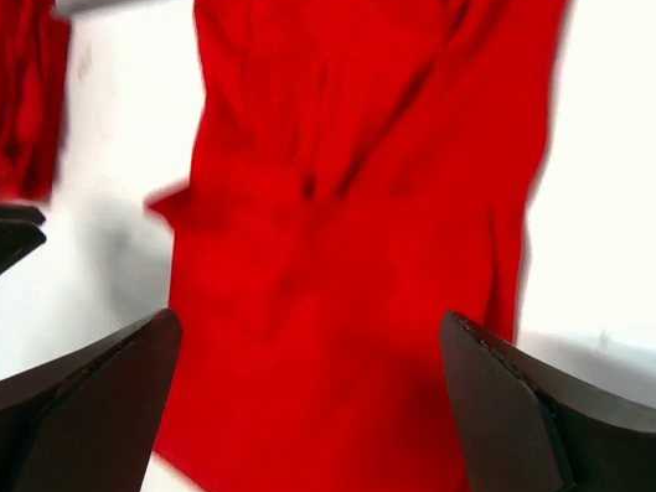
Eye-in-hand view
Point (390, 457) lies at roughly 9 inches from the camera.
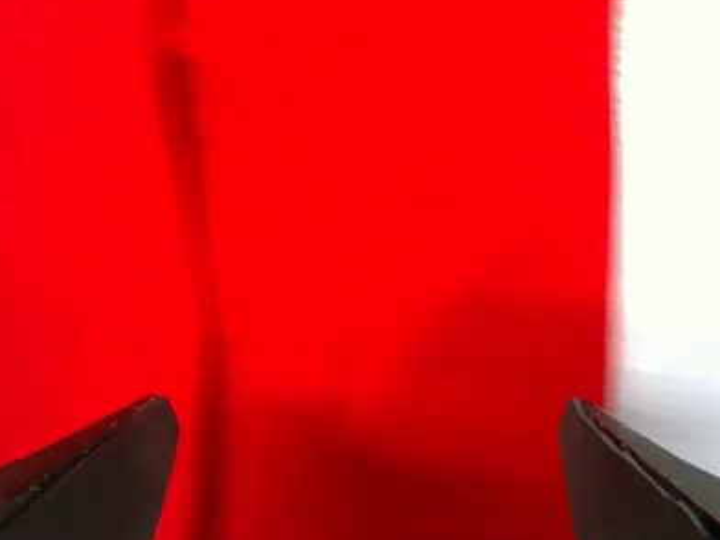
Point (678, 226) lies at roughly 7 inches from the camera.
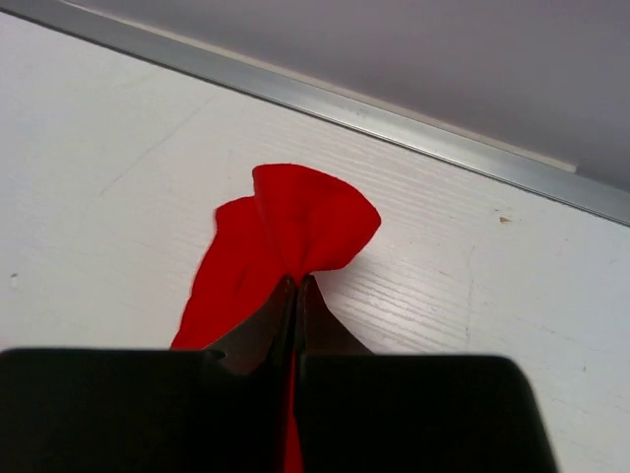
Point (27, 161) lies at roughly 10 inches from the camera.
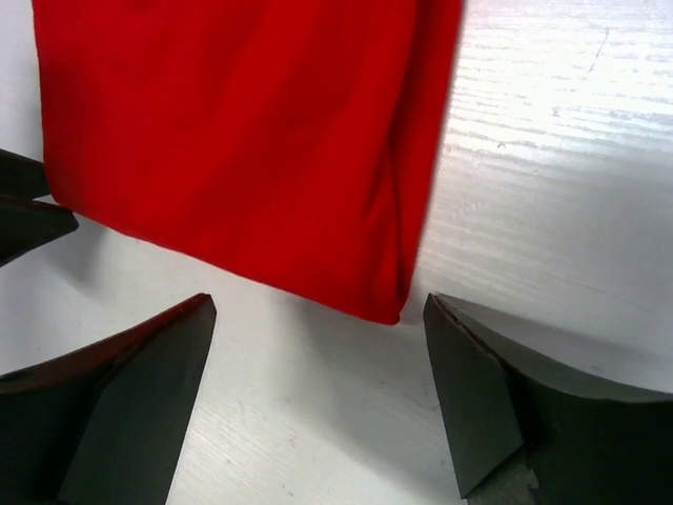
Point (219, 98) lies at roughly 7 inches from the camera.
